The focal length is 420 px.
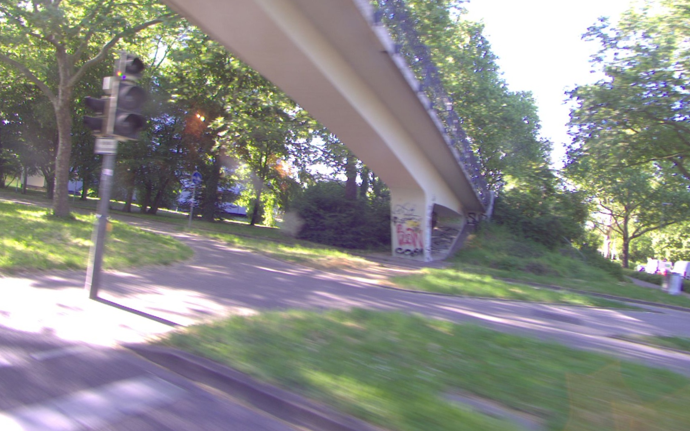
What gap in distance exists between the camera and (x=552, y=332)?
7.80 m

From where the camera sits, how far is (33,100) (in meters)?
30.6

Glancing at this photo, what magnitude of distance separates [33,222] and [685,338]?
61.4 ft

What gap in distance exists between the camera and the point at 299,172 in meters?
34.2

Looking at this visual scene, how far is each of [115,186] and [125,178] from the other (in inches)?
31.4

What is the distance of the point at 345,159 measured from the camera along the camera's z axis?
21579 millimetres

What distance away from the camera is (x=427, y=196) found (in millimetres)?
18034

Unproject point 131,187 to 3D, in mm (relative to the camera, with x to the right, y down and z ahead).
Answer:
(-13761, -1735, 26889)

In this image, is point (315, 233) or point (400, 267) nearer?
point (400, 267)

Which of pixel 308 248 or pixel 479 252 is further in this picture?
pixel 479 252

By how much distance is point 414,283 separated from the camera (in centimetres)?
1110

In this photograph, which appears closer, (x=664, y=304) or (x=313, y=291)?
(x=313, y=291)

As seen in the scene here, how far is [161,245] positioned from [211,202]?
15.2m

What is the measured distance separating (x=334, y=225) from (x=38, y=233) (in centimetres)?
1241

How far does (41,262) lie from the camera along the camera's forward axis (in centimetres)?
770

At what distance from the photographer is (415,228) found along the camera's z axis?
61.1ft

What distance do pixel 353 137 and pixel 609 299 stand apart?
10.6 m

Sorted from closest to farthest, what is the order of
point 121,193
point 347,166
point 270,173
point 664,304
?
point 664,304 → point 347,166 → point 121,193 → point 270,173

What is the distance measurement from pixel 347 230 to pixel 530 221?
10991mm

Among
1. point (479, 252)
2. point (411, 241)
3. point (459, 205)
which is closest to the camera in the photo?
point (411, 241)

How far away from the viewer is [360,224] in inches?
873

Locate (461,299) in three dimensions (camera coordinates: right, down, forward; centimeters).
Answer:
(286, 198, 1024)

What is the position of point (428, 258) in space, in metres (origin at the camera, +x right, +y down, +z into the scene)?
(3.83, 1.89, 19.30)
